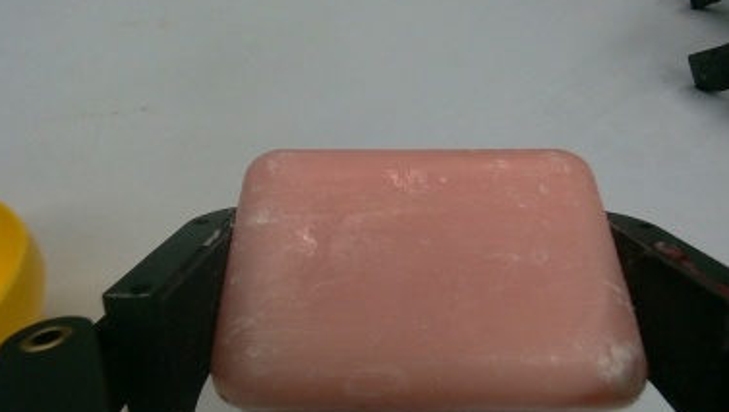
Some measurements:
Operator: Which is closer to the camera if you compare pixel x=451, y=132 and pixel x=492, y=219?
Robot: pixel x=492, y=219
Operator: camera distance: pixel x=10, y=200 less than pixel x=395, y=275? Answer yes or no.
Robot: no
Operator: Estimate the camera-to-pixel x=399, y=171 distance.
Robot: 84 mm
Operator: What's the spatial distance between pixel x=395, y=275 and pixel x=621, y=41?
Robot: 251 mm
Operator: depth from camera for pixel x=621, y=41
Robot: 244 mm
